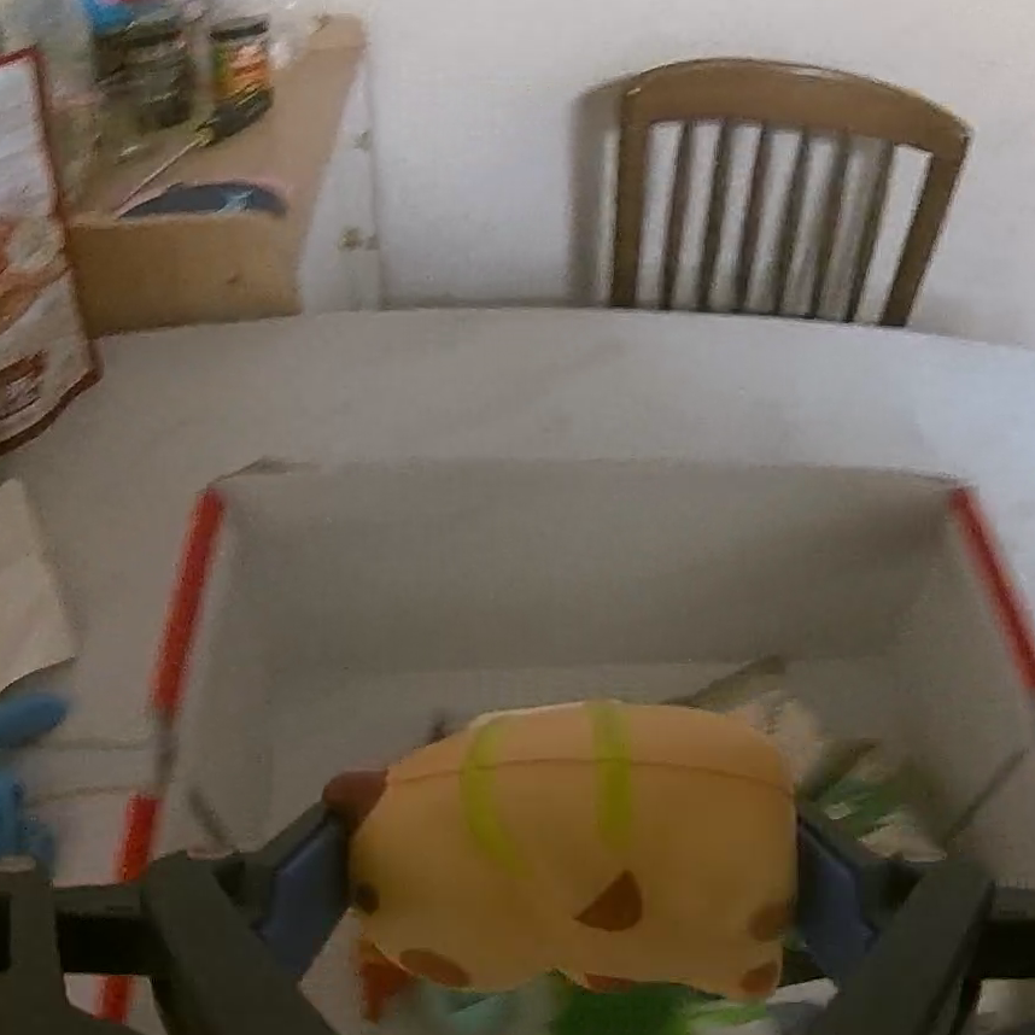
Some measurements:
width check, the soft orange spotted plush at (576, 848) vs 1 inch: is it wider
Yes.
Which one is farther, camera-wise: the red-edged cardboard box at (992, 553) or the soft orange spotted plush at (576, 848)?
red-edged cardboard box
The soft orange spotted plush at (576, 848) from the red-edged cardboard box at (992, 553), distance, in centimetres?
23.7
